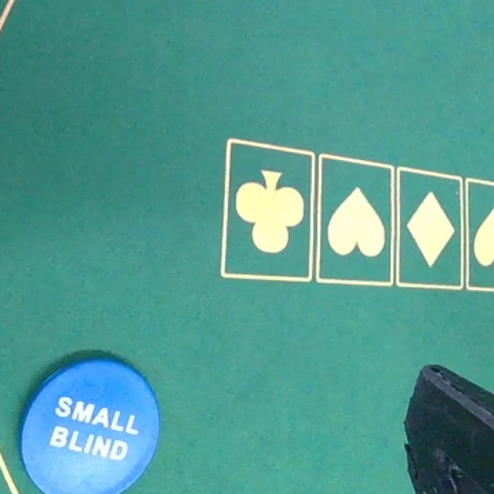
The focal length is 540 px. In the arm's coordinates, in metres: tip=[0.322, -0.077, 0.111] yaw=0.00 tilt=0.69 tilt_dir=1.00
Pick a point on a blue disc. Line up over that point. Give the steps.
Blue disc: at (91, 424)
Where the gripper would land: (55, 343)
Gap right in the picture ≈ 0.011 m
Gap up in the picture ≈ -0.027 m
Picture right, in the arm's axes = (cos(yaw), sin(yaw)) = (cos(0.00), sin(0.00)) = (1.000, 0.000)
Picture up, in the arm's axes = (-sin(yaw), cos(yaw)) = (0.000, 1.000)
Move = gap right * picture right + gap up * picture up = 0.011 * (1.000, 0.000) + (-0.027) * (0.000, 1.000) = (0.011, -0.027) m
Goal = tip + move = (0.322, -0.077) + (0.011, -0.027) = (0.333, -0.104) m
Distance to move = sqrt(0.011^2 + (-0.027)^2) = 0.029 m
Lined up before the move (within 0.02 m)? 0.029 >= 0.02, so no
